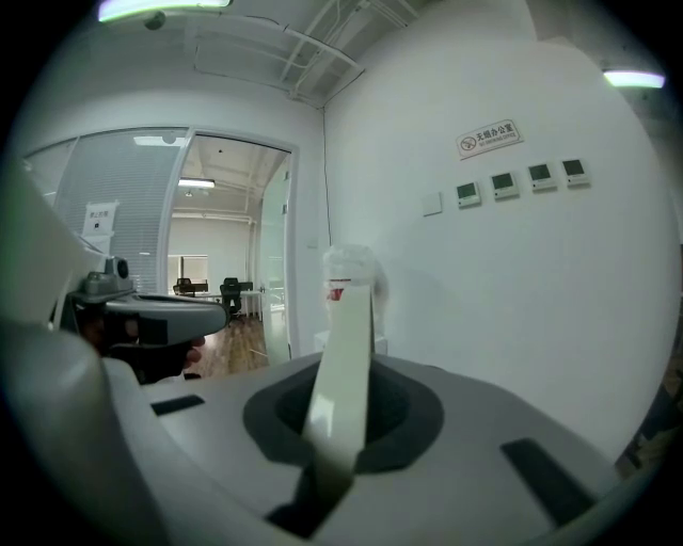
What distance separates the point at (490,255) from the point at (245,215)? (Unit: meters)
4.7 m
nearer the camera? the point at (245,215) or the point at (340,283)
the point at (340,283)
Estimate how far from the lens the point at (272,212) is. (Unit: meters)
1.5 m
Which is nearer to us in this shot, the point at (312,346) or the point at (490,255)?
the point at (490,255)
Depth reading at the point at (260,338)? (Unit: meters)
2.5 m
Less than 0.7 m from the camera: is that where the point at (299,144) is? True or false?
false
